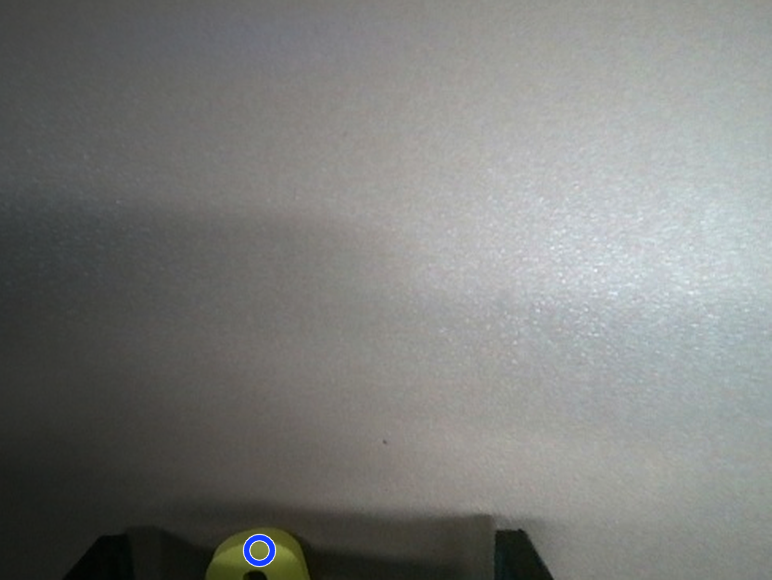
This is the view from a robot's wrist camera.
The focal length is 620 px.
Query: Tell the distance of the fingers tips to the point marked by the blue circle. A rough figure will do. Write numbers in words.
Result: One inch.
